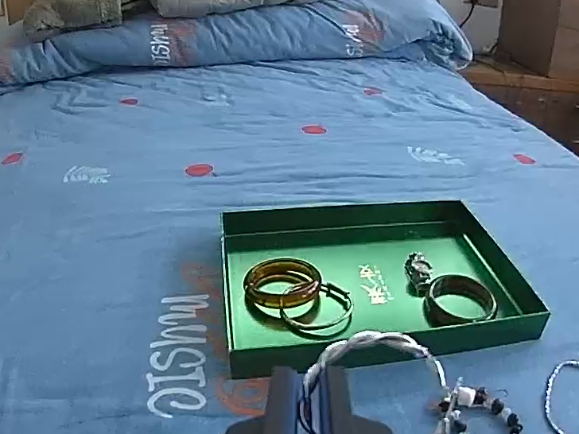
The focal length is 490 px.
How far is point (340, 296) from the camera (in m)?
0.487
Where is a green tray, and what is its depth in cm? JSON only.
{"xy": [348, 237], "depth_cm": 57.2}
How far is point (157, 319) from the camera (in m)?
0.447
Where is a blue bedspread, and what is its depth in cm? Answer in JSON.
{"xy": [13, 345], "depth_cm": 40.8}
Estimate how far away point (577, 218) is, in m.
0.649
